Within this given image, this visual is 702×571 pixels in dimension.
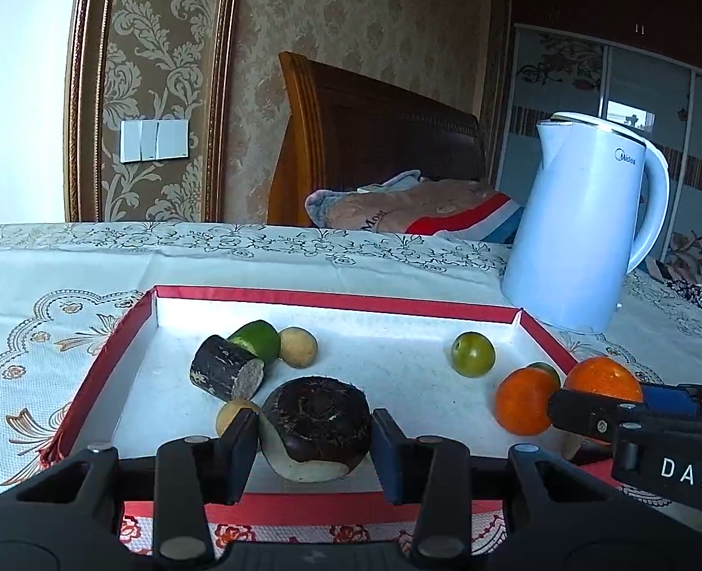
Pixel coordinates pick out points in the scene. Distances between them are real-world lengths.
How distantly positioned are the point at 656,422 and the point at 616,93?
3796 mm

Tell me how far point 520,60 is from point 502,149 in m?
0.833

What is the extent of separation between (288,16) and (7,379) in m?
1.242

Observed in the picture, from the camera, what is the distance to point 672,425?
0.109 meters

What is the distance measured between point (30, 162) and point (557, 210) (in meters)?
0.877

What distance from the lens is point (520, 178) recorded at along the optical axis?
137.37 inches

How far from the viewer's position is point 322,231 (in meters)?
0.639

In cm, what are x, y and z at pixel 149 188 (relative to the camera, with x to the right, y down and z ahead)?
(-44.0, -22.1, 88.7)

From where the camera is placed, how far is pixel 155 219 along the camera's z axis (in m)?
0.930

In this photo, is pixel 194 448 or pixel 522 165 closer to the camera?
pixel 194 448

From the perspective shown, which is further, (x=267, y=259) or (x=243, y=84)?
(x=243, y=84)

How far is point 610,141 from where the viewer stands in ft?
1.282

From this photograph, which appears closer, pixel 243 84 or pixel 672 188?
pixel 243 84

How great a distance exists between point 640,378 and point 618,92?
139.55 inches

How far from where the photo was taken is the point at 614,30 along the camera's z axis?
2661 millimetres

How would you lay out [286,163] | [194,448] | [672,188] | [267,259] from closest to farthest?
[194,448]
[267,259]
[286,163]
[672,188]

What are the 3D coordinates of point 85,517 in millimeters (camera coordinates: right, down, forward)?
(-44, 39, 57)

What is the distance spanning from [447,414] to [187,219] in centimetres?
90.4

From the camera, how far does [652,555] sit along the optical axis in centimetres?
4.8

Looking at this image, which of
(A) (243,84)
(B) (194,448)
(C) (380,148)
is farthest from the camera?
(C) (380,148)

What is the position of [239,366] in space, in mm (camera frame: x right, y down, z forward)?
(-62, 45, 240)

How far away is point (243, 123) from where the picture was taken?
112.2cm

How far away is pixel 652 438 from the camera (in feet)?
0.362
